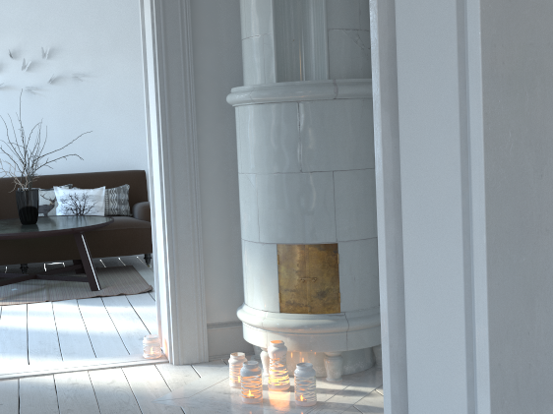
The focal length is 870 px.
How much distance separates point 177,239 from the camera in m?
4.27

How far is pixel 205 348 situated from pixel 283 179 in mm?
1027

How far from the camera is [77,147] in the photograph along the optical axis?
8018mm

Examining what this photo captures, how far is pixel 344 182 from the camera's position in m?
3.87

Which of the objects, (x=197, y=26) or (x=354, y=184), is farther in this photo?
(x=197, y=26)

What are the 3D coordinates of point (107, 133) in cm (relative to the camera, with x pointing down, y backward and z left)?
(-69, -809, 158)

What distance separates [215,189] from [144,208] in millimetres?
3217

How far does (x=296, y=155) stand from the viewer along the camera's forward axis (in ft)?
12.6

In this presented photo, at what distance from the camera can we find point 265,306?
4001mm

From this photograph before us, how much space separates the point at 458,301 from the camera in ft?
4.60

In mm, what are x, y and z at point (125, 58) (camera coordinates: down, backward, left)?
(-1395, -8087, 1416)

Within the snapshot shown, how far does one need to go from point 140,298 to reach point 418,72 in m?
4.87

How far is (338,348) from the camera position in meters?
3.91

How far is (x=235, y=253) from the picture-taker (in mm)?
4411

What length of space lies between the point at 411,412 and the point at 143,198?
6.54 m

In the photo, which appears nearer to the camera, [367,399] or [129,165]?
[367,399]

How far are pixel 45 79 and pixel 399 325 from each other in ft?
22.3

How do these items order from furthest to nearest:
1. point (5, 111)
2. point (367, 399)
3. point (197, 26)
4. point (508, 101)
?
point (5, 111) → point (197, 26) → point (367, 399) → point (508, 101)

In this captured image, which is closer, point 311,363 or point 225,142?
point 311,363

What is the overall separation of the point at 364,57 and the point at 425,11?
2569mm

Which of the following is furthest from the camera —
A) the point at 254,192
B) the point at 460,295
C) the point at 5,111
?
the point at 5,111

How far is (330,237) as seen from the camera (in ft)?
12.7

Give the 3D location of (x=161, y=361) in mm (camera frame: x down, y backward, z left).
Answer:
(776, -4355, 576)
